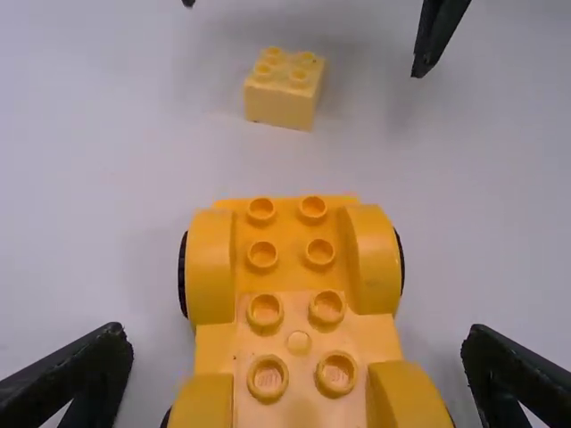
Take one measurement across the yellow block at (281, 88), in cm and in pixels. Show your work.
Actual size ≈ 3.6 cm
Endpoints: (276, 124), (288, 52)
Size in the image = √((288 − 276)² + (124 − 52)²) = 73 px
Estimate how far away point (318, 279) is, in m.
0.096
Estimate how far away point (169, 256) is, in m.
0.121
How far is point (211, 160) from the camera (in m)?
0.150
